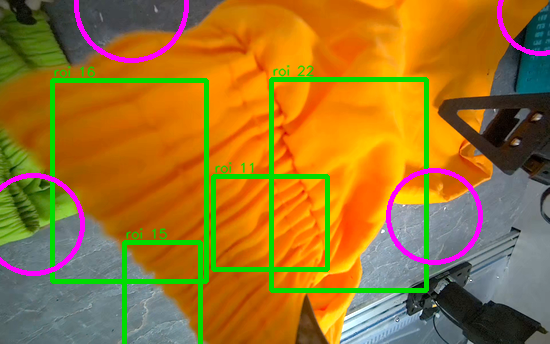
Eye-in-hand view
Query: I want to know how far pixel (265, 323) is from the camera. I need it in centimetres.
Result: Looks like 6.2 centimetres.
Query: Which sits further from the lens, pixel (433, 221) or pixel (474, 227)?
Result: Pixel (474, 227), I'd say.
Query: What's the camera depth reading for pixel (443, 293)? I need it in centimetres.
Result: Roughly 43.6 centimetres from the viewpoint.
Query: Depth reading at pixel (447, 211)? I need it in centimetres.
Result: That's 39.0 centimetres.
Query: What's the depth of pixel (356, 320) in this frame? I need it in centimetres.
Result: The depth is 39.2 centimetres.
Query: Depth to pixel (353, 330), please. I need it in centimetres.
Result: 39.7 centimetres, roughly.
